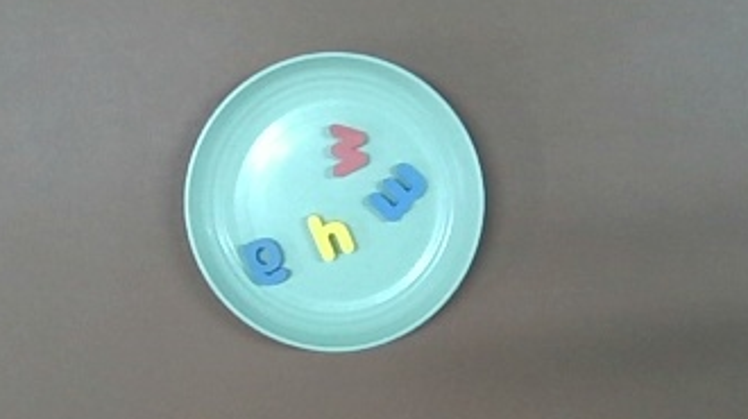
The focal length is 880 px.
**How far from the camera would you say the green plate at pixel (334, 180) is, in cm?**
About 60.6 centimetres

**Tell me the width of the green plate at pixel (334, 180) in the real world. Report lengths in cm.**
About 20.0 centimetres

